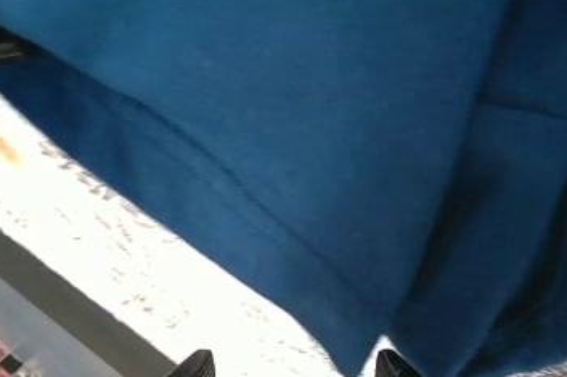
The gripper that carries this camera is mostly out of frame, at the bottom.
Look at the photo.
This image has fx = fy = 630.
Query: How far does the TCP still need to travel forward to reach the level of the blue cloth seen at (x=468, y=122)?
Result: about 8 mm
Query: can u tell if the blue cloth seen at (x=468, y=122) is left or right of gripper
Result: right
